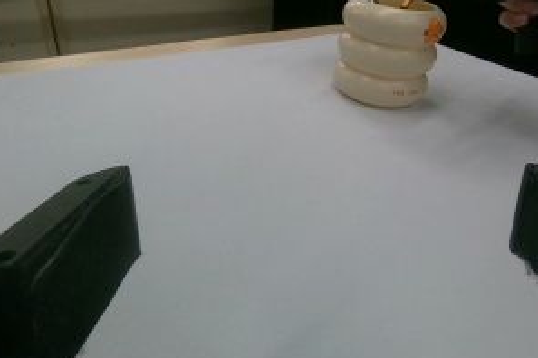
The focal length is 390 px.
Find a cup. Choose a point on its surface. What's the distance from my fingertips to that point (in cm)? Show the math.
Where the fingertips would meet: at (317, 180), depth ≈ 11.4 cm
Cup: at (390, 38), depth ≈ 36.7 cm
Ahead = object depth − fingertip depth = 36.7 − 11.4 = 25.3 cm
Right of the fingertips ≈ 9.0 cm
Down from the fingertips ≈ -11.5 cm
Total distance = √(ahead² + right² + down²) = √(25.3² + 9.0² + (-11.5)²) = 29.2 cm
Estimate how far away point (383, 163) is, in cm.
31.7
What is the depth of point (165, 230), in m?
0.228
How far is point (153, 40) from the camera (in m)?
1.583
